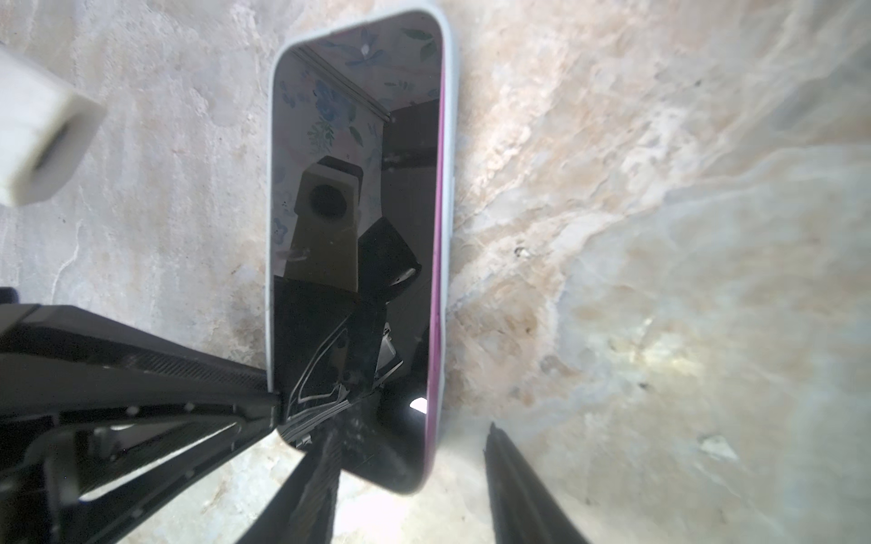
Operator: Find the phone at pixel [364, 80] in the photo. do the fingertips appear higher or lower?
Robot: In the photo, the fingertips appear lower than the phone at pixel [364, 80].
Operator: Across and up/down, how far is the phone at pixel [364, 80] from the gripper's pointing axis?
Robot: The gripper should go 1.5 cm to the left and 9.6 cm up.
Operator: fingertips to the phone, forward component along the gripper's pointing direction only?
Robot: I'd say 6.4 cm.
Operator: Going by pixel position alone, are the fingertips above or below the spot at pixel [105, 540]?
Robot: In the image, the fingertips are above the spot at pixel [105, 540].
